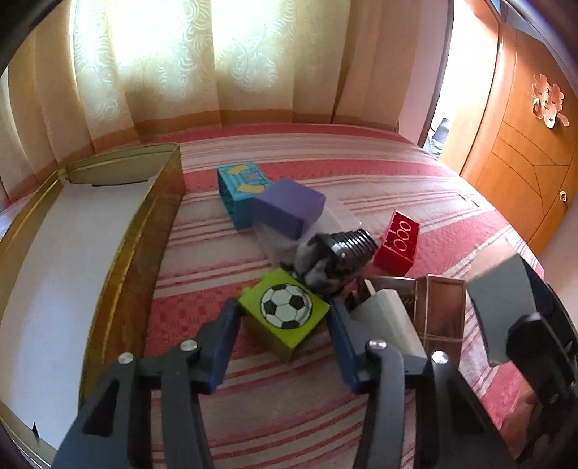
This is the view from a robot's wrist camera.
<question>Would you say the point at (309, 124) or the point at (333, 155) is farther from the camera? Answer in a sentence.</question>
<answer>Of the point at (309, 124) and the point at (333, 155), the more remote from the camera is the point at (309, 124).</answer>
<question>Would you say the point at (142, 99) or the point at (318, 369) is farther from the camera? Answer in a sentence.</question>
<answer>Of the point at (142, 99) and the point at (318, 369), the more remote from the camera is the point at (142, 99).</answer>
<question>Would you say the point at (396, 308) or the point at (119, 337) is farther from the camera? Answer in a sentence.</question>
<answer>Of the point at (396, 308) and the point at (119, 337), the more remote from the camera is the point at (396, 308).</answer>
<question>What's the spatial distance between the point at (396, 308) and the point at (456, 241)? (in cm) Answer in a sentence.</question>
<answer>The 3D distance between the point at (396, 308) and the point at (456, 241) comes to 19.7 cm.</answer>
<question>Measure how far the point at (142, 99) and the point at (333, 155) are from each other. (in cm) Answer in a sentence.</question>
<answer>From the point at (142, 99) to the point at (333, 155) it is 35.6 cm.</answer>
